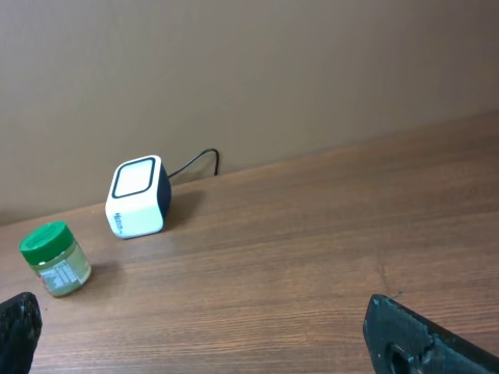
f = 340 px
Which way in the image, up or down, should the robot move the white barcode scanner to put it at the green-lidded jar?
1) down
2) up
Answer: 1
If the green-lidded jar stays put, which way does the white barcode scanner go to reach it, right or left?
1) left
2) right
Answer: 1
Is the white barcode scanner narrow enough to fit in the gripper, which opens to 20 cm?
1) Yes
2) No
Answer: 1
